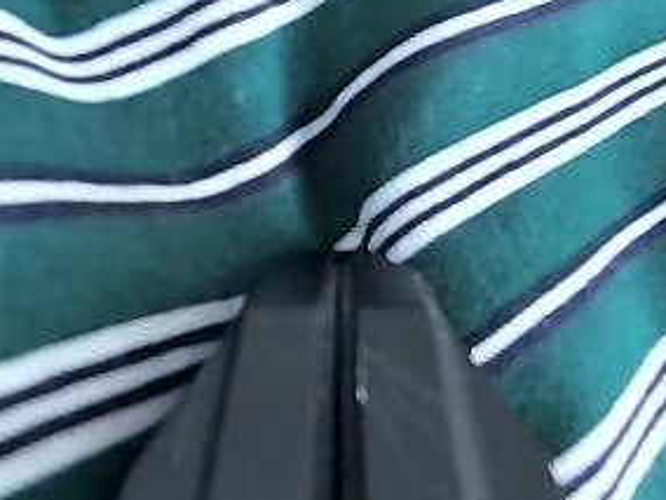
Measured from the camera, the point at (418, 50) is eleven centimetres away.
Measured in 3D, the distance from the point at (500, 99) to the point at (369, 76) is two centimetres.
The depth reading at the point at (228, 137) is ten centimetres.
